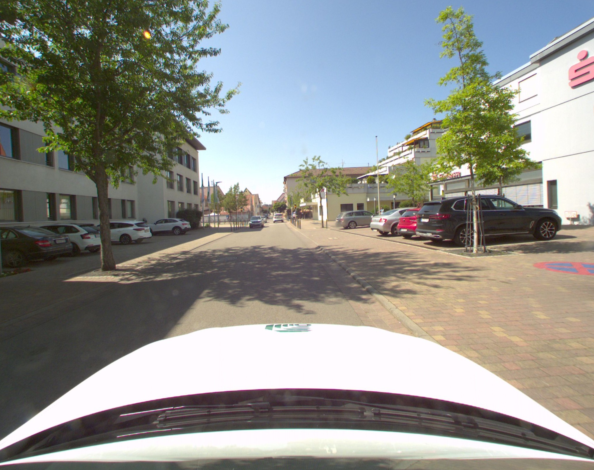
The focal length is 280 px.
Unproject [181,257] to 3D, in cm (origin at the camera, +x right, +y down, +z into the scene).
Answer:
(-450, 85, 1087)

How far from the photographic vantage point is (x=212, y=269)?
7.96 m

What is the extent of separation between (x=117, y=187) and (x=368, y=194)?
108 ft

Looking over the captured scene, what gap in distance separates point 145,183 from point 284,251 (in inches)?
885

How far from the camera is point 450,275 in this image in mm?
6056

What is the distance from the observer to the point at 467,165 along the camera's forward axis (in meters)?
8.56

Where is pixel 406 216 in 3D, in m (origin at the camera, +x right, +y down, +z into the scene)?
(4.91, -0.84, 13.00)

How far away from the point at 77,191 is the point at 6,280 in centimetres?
1469

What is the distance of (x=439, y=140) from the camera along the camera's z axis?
877 centimetres

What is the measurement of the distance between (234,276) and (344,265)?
308 centimetres

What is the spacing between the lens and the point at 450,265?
7017mm

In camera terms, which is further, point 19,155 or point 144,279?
point 19,155

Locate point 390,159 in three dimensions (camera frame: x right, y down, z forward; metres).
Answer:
(17.32, -13.92, 52.73)

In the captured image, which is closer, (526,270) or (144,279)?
(526,270)

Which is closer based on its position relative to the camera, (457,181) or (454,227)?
(454,227)

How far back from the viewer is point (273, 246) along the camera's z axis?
509 inches

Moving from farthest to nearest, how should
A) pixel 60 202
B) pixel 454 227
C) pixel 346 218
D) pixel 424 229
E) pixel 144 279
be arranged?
pixel 346 218, pixel 60 202, pixel 424 229, pixel 454 227, pixel 144 279

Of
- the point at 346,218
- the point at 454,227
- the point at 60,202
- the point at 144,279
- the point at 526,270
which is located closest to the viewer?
the point at 526,270

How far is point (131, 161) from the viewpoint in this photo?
9.01m

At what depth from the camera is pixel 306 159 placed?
2801 centimetres

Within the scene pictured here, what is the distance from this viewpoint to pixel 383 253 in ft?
31.4

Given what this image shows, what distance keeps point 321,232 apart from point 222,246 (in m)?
8.82

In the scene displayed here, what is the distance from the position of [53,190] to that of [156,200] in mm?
10699
